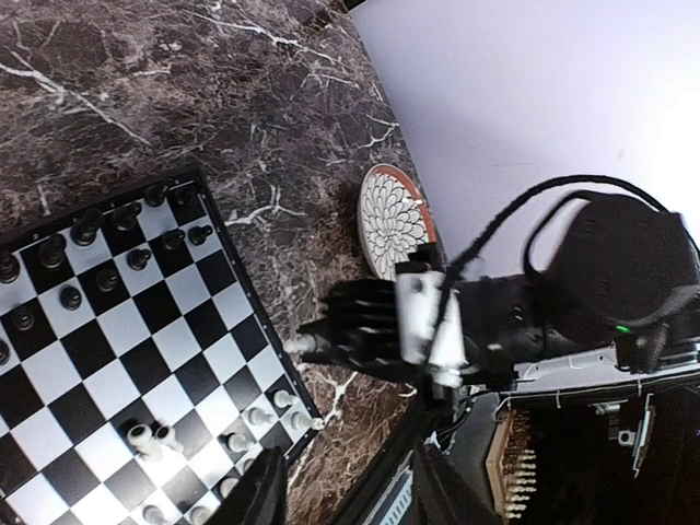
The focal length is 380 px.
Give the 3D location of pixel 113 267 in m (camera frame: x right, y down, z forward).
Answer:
(-0.161, 0.002, 0.233)

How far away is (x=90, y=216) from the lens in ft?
0.69

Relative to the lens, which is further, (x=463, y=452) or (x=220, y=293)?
(x=463, y=452)

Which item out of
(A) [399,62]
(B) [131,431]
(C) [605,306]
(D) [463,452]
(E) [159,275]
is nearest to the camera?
(C) [605,306]

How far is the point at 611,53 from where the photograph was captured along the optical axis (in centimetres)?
48.2

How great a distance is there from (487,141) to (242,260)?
22.18 inches

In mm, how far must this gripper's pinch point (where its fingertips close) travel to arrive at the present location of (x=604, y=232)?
138

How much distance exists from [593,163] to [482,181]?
0.23 metres

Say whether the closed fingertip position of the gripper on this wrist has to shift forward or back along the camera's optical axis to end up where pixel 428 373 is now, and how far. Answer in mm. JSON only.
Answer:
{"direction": "forward", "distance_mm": 105}

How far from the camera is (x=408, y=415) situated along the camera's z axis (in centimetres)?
51.7

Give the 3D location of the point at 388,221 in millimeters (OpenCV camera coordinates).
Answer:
(72, -64, 558)

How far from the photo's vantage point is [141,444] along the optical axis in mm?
208

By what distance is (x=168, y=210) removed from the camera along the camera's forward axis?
278mm

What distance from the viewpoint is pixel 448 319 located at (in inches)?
7.86

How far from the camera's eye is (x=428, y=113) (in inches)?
28.59

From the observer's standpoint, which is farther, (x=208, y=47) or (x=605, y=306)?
(x=208, y=47)

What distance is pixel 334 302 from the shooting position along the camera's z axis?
0.802ft

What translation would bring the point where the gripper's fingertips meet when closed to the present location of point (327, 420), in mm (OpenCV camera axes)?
(-17, 119, 299)

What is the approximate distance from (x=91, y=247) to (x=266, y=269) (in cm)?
17.9

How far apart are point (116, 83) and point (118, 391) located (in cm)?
25.6

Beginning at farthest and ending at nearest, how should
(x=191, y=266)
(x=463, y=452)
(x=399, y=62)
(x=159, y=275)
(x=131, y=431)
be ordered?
(x=399, y=62) → (x=463, y=452) → (x=191, y=266) → (x=159, y=275) → (x=131, y=431)

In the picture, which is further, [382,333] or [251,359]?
[251,359]

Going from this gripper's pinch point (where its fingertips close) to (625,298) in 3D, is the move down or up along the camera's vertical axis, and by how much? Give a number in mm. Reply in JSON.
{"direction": "up", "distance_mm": 40}

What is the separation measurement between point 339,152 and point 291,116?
9.4 cm

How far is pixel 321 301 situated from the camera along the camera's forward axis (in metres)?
0.42

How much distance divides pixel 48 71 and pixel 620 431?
1.20 metres

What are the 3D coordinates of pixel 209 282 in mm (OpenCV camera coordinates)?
(-108, 15, 297)
